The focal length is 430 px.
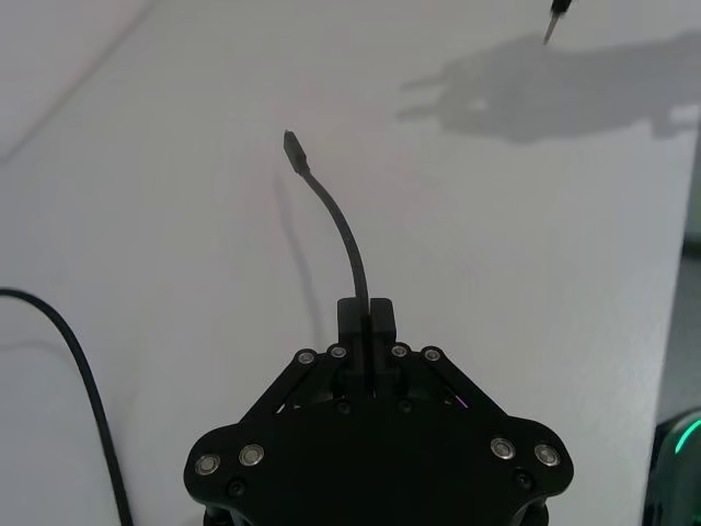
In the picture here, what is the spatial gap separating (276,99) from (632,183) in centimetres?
25.6

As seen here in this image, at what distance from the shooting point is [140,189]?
1.060 ft

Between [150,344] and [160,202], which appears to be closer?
[150,344]

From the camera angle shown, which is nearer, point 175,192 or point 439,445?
point 439,445

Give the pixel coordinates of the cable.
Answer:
(341, 226)

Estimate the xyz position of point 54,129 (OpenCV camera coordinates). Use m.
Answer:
(-0.275, -0.126, 0.397)

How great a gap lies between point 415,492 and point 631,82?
288 mm

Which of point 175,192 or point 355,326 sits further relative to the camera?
point 175,192

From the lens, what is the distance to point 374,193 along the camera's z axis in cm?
26.7

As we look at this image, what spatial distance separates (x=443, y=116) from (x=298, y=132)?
0.339 ft

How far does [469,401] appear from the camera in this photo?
128 millimetres

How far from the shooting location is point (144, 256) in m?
0.282

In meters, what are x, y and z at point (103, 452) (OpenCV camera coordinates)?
(-0.122, 0.093, 0.212)

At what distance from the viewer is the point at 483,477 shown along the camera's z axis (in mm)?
93

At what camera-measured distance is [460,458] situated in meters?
0.098

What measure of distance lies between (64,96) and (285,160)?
0.293 metres

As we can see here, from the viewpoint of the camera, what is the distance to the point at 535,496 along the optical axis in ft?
0.294

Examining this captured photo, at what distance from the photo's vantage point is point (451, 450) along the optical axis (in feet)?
0.328
